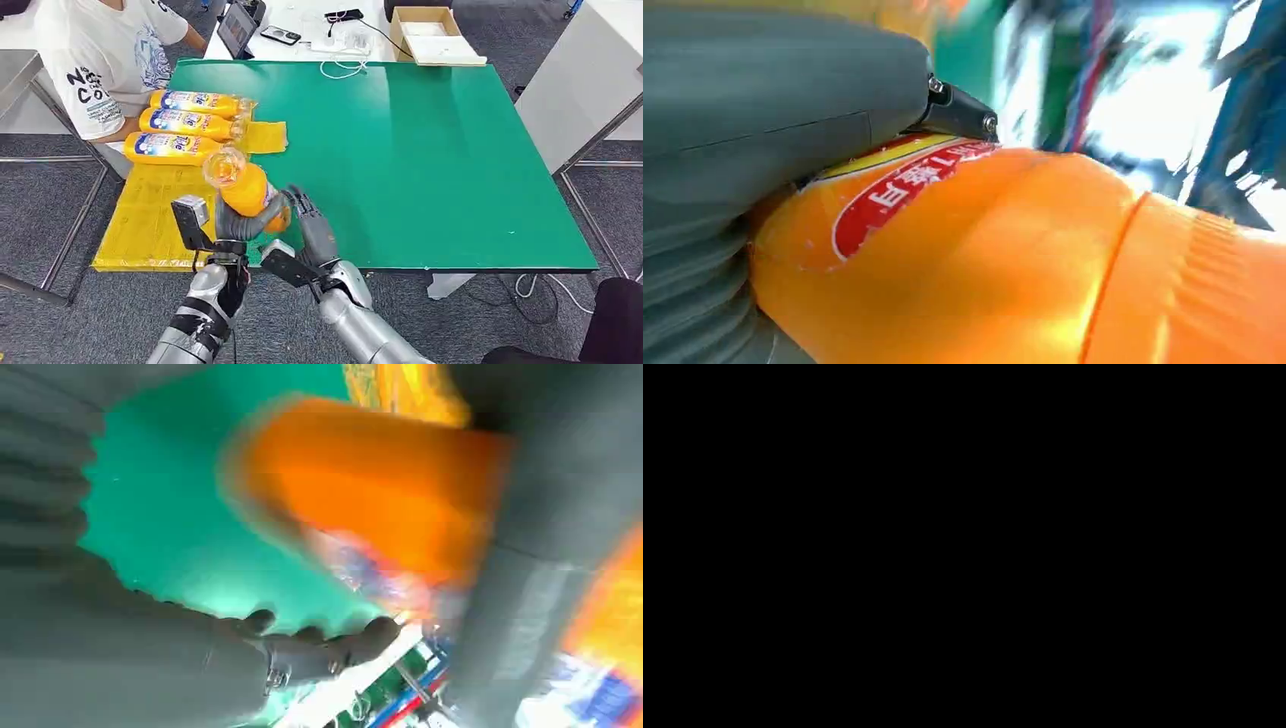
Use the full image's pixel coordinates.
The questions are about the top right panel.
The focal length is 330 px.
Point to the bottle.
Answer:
(1007, 266)

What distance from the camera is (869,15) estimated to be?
36.9cm

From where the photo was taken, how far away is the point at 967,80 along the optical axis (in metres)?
0.616

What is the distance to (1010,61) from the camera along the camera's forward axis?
0.788 metres
